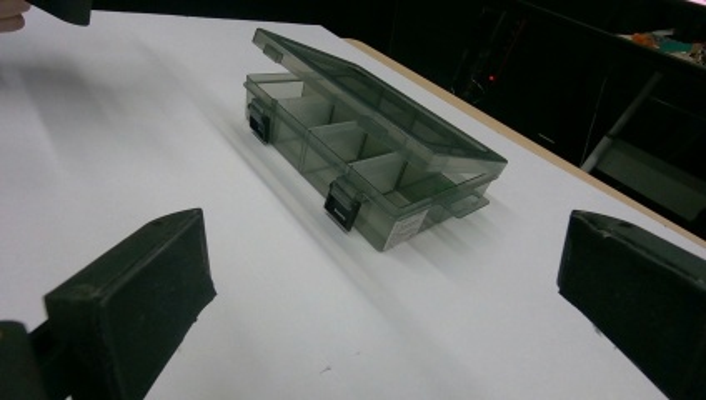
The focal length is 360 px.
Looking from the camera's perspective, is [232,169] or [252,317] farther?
[232,169]

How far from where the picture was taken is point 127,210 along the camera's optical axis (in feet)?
0.718

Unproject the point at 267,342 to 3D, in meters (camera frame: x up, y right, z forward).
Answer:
(-0.070, -0.042, 0.177)

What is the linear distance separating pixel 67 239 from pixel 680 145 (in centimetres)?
193.5

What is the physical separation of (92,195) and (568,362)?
11.98 inches

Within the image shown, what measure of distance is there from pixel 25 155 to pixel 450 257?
292 mm

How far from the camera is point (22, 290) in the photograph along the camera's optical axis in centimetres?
16.8

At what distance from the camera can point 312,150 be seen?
267 millimetres

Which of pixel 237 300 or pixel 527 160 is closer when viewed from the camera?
pixel 237 300

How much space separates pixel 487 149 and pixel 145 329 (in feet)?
0.928

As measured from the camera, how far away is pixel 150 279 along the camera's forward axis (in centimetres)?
6.4

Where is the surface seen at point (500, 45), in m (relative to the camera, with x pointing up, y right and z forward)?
(0.785, 0.757, 1.841)

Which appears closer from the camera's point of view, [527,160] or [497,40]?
[527,160]

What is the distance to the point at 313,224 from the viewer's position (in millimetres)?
250

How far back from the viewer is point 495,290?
0.796ft

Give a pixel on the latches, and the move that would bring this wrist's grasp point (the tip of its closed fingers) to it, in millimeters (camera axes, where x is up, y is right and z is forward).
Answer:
(343,207), offset (1, -15, 132)

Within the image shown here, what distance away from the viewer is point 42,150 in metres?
0.241

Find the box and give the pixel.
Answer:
(367,142)

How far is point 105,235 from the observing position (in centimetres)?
20.2
